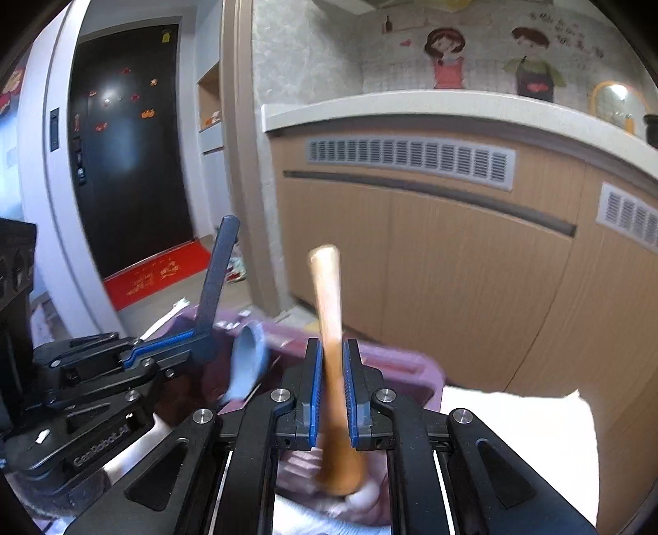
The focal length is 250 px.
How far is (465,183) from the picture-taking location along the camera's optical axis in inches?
17.36

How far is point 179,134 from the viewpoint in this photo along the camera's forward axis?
1.590 meters

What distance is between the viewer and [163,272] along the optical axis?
160.0cm

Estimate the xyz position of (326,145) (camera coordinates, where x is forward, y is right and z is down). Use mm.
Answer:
(656, -9, -384)

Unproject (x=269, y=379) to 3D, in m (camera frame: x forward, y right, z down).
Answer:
(0.138, -0.035, 0.059)

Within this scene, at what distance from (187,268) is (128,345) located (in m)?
1.748

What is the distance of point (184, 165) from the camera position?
5.595ft

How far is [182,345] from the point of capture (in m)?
0.123

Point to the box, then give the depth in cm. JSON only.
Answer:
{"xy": [411, 370], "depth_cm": 12.2}

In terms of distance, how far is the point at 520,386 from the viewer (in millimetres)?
486

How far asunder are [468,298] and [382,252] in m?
0.262

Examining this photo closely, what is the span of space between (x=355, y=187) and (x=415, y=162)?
0.194m

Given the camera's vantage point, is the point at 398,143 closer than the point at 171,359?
No

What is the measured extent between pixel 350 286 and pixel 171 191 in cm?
187.1

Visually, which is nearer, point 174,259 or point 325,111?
point 325,111

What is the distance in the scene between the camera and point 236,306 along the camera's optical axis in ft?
3.989

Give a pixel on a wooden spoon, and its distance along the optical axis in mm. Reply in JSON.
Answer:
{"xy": [329, 296], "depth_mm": 136}

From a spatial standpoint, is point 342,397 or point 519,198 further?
point 519,198

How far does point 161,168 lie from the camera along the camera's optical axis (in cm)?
162.9
